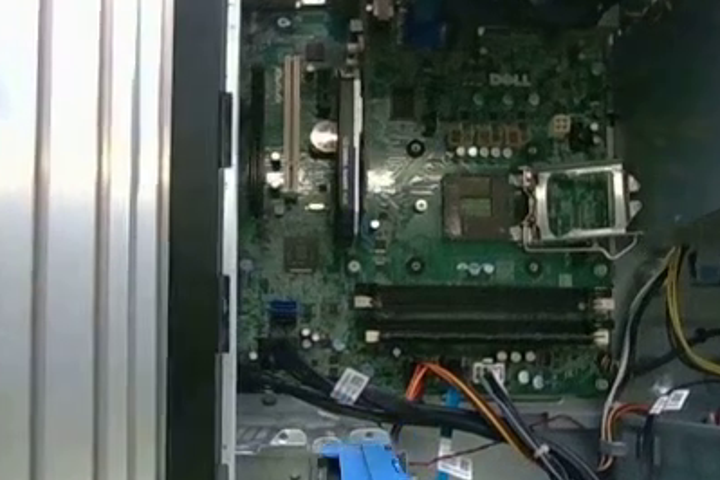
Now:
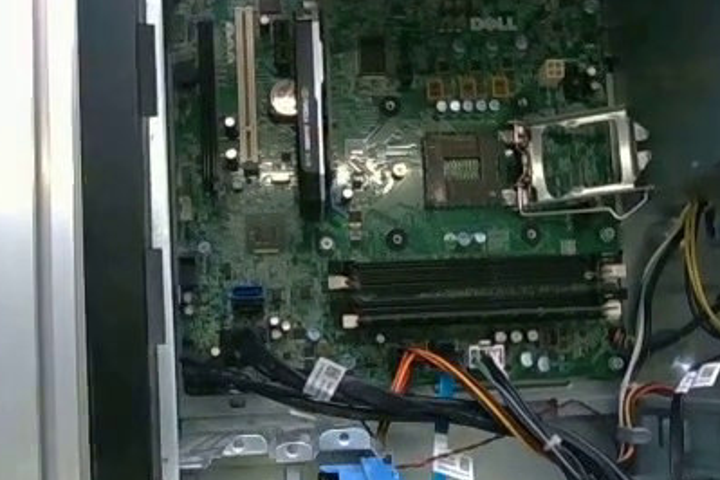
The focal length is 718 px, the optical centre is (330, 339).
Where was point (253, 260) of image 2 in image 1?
[289, 278]
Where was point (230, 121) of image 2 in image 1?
[275, 155]
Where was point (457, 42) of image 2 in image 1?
[477, 95]
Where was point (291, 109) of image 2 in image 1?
[329, 147]
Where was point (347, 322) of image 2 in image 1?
[369, 336]
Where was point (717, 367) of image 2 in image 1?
[684, 393]
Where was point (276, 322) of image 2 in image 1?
[307, 333]
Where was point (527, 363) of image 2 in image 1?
[524, 380]
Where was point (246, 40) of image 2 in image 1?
[293, 85]
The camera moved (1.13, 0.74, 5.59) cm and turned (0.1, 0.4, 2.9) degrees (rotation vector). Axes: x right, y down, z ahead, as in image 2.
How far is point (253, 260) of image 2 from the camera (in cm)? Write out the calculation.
Same point in image 1: (289, 278)
Lens distortion: small
Corrected for the turn = (289, 278) rotated by (-0.1, -0.4, -2.9) degrees = (281, 282)
Parallax in x = 281 - 253 = 28 px
Pixels from centre = 281 - 330 = -49 px
Depth = (focal length * move right - pixels from centre * move ahead) / parallax = (718 * 1.13 - (-49) * 5.59) / 28 = (811.34 - (-273.91)) / 28 = 1085.25 / 28 = 38.8 cm
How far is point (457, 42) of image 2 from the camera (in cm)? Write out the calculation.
Same point in image 1: (477, 95)
Lens distortion: small
Corrected for the turn = (477, 95) rotated by (-0.1, -0.4, -2.9) degrees = (459, 90)
Parallax in y = 90 - 42 = 48 px
Pixels from centre = 90 - 339 = -249 px
Depth = (focal length * move down - pixels from centre * move ahead) / parallax = (718 * 0.74 - (-249) * 5.59) / 48 = (531.32 - (-1391.91)) / 48 = 1923.23 / 48 = 40.1 cm
